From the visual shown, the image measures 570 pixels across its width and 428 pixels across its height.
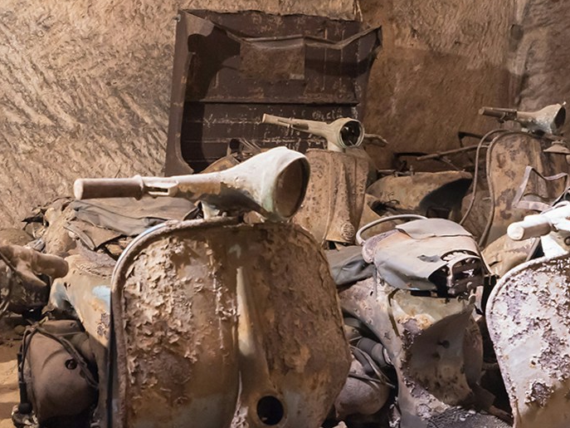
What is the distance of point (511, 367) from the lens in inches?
101

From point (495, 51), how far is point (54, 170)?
459 centimetres

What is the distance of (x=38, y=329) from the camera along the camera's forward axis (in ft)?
9.68

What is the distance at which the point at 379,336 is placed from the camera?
11.1ft

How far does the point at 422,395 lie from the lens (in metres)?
3.22

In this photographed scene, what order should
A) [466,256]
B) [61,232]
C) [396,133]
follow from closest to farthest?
[466,256], [61,232], [396,133]

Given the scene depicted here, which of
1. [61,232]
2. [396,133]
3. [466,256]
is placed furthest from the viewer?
[396,133]

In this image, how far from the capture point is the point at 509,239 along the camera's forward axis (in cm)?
334

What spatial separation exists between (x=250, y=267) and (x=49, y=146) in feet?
12.9

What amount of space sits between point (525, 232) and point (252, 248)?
928 mm

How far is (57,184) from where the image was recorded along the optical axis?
18.6ft

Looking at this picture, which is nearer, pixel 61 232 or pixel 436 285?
pixel 436 285

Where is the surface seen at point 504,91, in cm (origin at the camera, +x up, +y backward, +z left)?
(121, -829, -219)

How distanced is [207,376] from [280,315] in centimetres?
25

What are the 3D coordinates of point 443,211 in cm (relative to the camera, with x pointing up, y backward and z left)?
(1, -555, -107)

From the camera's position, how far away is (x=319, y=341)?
7.01 feet

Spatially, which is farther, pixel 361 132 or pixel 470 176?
pixel 470 176

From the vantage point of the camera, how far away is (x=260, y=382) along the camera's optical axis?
201 centimetres

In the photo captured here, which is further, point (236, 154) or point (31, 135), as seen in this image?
point (31, 135)

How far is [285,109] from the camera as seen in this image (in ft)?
17.6

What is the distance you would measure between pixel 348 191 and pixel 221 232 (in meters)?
2.62

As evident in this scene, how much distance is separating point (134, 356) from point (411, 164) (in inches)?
199

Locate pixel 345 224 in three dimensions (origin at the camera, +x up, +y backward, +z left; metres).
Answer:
(-0.07, -4.53, -0.34)
